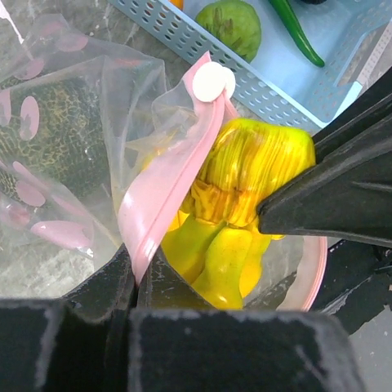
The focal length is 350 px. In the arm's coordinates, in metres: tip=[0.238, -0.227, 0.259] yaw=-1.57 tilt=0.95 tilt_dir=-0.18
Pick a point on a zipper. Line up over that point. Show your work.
Zipper: at (164, 183)
Spot straight below the gripper: (98, 221)
Offset right in the picture ≈ 0.001 m
Offset up in the picture ≈ 0.021 m
Picture right, in the arm's axes = (cos(yaw), sin(yaw)) = (cos(-1.57), sin(-1.57)) = (0.001, -1.000)
Picture up, in the arm's axes = (-sin(yaw), cos(yaw)) = (1.000, 0.001)
Move = offset right × picture right + offset up × picture up = 0.001 × (0.001, -1.000) + 0.021 × (1.000, 0.001) = (0.021, -0.001) m
New position = tip + move = (0.238, -0.227) + (0.021, -0.001) = (0.259, -0.228) m
Length of the move = √(0.021² + (-0.001)²) = 0.021 m
Lined up before moving (within 0.02 m)? 0.021 ≥ 0.02, so no
